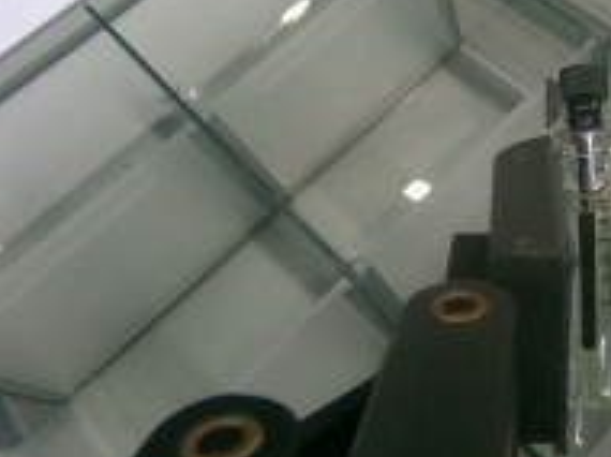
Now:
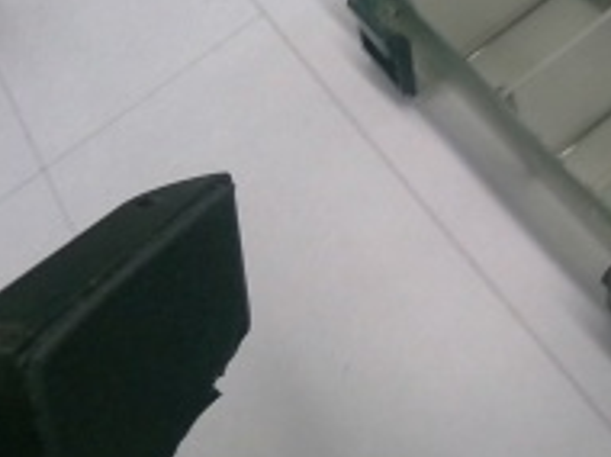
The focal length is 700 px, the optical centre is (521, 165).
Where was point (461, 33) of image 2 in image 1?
[76, 349]
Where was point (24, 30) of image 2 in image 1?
out of view
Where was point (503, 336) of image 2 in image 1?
out of view
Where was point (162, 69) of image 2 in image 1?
out of view
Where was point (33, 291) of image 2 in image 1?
on the gripper
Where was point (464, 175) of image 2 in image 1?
out of view
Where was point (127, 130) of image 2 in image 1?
out of view
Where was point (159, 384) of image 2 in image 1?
on the gripper
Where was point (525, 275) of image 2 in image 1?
out of view
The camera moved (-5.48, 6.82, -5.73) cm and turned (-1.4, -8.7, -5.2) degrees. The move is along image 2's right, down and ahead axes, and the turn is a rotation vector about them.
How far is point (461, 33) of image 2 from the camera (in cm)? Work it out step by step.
Match in image 1: (76, 349)
Lens distortion: small
Corrected for the turn = (76, 349) rotated by (1.4, 8.7, 5.2) degrees = (202, 284)
Parallax in x = 202 − 461 = -259 px
Pixels from centre = 202 − 521 = -319 px
Depth = (focal length × move right − pixels from centre × move ahead) / parallax = (700 × (-5.48) − (-319) × (-5.73)) / (-259) = (-3836 − 1827.87) / (-259) = -5663.87 / (-259) = 21.9 cm
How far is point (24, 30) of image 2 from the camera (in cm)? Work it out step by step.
Match in image 1: out of view, so can't triangulate
Estimated depth ≈ 27.4 cm
